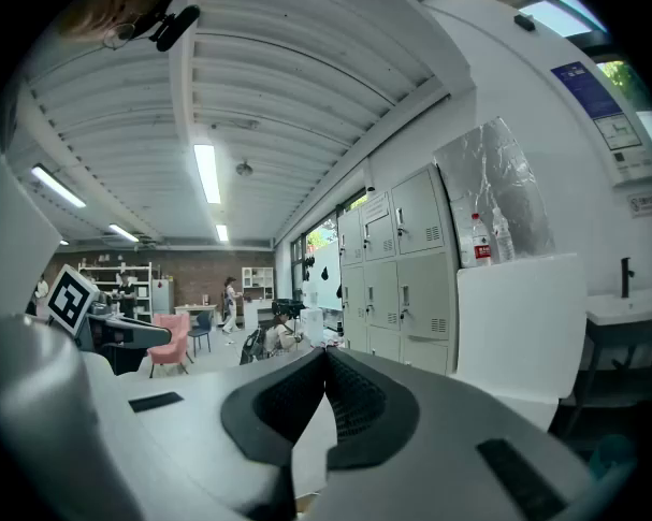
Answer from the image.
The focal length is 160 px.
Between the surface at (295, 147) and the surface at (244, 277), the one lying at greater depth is the surface at (244, 277).
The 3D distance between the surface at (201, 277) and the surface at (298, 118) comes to 487cm.
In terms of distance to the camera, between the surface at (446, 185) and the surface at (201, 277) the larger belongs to the surface at (201, 277).
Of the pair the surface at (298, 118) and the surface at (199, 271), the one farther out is the surface at (199, 271).
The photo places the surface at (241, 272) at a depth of 469cm.
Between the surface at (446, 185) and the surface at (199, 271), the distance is 570cm.
